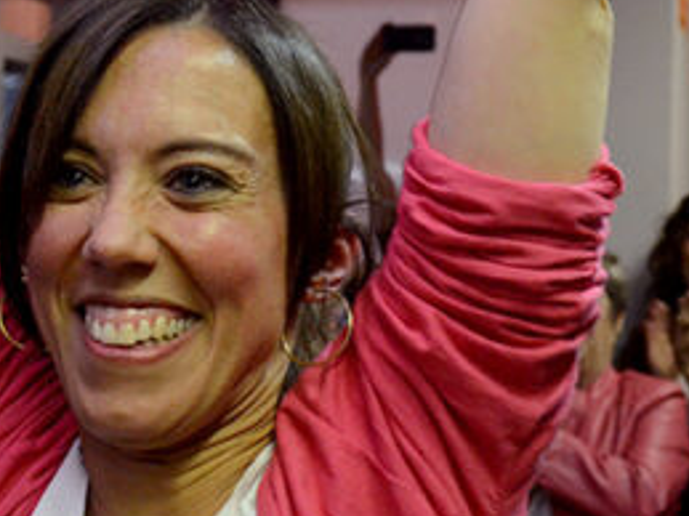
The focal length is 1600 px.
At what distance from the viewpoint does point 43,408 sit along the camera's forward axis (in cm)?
107

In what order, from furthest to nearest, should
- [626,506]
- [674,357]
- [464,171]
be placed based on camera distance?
1. [674,357]
2. [626,506]
3. [464,171]

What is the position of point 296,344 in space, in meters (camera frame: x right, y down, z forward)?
(-0.03, 0.05, 1.02)

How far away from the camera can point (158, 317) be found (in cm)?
94

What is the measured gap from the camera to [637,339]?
4.23 meters

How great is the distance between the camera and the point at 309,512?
3.05ft

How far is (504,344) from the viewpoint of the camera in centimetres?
88

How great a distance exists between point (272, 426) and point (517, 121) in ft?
0.89

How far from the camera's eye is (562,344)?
2.94 ft

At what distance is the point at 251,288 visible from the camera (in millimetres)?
948

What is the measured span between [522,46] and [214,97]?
19cm

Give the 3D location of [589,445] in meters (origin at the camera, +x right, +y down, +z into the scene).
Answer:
(0.48, 0.37, 3.11)

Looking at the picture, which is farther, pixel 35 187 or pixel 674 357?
pixel 674 357

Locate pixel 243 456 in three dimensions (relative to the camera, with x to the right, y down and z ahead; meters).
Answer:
(-0.06, 0.12, 1.00)

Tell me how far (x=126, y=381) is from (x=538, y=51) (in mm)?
302

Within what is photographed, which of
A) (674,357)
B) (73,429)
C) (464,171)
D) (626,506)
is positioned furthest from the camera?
(674,357)

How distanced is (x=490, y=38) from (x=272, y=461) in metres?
0.29

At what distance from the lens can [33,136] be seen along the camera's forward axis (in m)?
0.98

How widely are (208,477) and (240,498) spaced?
0.11ft

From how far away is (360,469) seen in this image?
0.93 m

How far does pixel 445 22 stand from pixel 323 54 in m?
6.64

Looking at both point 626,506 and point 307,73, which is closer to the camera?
point 307,73
